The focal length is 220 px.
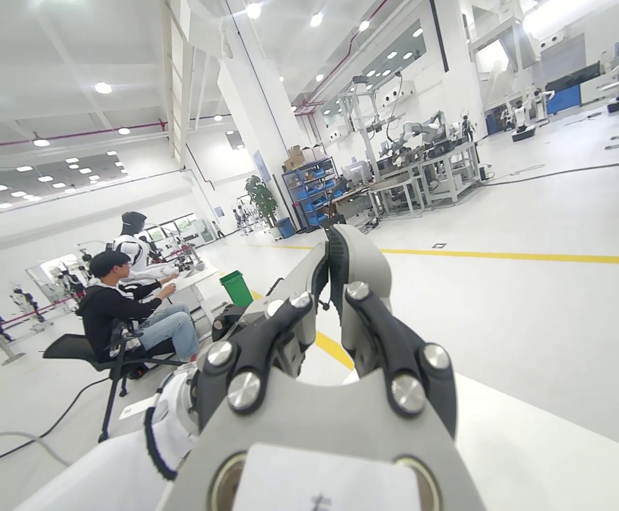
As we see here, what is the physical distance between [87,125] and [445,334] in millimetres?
8883

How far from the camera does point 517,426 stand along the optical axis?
1.077 ft

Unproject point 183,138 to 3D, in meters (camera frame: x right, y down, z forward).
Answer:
(-4.267, -2.981, 6.361)

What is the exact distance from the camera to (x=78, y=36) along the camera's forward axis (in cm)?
367.3

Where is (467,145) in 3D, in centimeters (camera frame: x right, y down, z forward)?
(230.2, -154.6, 355.3)

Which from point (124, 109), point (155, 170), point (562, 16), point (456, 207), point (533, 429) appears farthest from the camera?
point (155, 170)

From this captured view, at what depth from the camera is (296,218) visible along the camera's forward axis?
16.656 ft

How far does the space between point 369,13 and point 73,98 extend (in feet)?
23.324

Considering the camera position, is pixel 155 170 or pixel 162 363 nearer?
pixel 162 363

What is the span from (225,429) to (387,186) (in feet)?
13.273

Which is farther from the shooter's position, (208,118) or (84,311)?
(208,118)

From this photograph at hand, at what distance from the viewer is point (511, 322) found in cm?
125.9

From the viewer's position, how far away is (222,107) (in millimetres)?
6443

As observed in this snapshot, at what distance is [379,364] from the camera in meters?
0.070

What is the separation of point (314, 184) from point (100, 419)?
4.384 metres

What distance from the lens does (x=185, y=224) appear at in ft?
21.940

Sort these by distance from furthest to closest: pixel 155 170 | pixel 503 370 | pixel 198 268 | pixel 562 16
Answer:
1. pixel 155 170
2. pixel 562 16
3. pixel 198 268
4. pixel 503 370

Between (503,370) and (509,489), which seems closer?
(509,489)

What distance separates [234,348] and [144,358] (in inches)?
89.26

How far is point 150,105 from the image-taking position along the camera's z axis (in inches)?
227.33

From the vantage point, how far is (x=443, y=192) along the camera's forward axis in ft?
12.010

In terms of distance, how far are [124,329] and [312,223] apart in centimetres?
382.2

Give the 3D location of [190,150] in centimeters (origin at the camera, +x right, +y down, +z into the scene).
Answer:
(-426.2, -274.9, 665.8)
